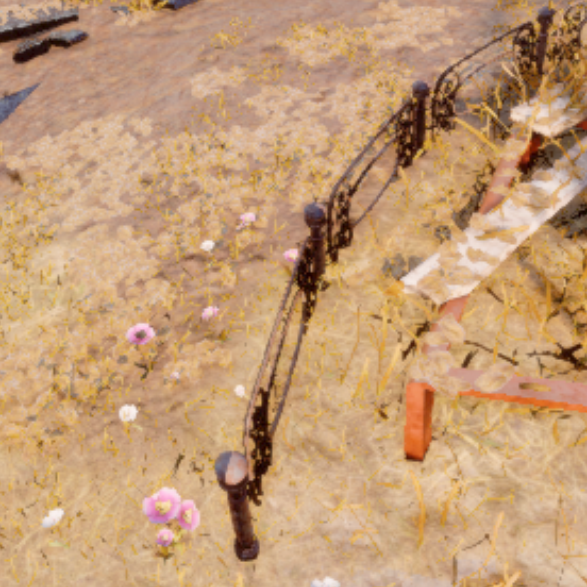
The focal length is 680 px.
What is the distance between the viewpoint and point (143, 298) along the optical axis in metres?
5.22

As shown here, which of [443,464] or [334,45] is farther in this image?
[334,45]

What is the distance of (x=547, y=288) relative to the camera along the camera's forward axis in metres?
4.82

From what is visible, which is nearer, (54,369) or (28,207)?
(54,369)

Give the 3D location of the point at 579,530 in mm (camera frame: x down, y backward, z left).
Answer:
(1123, -4008, -1389)

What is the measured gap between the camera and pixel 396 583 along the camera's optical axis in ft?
12.6

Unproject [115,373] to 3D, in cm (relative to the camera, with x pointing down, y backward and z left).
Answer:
(52, -473, 123)

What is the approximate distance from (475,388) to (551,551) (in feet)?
2.85

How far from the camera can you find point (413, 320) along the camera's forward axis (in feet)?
16.5

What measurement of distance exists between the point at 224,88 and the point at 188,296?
341cm

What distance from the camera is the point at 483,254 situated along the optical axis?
4.37m

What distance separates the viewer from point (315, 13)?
915 cm

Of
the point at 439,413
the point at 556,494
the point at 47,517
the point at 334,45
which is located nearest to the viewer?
the point at 47,517

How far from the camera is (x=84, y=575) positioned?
388 cm

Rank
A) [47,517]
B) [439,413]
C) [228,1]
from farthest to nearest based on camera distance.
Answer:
[228,1], [439,413], [47,517]

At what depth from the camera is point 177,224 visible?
5.91m

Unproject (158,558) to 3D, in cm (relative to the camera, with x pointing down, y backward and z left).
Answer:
(137, -393, 75)

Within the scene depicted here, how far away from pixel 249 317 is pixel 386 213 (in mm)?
1587

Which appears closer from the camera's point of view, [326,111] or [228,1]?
[326,111]

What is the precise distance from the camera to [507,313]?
4792 mm

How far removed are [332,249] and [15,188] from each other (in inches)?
151

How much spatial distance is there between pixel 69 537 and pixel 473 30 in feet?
23.6

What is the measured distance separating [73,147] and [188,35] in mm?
3171
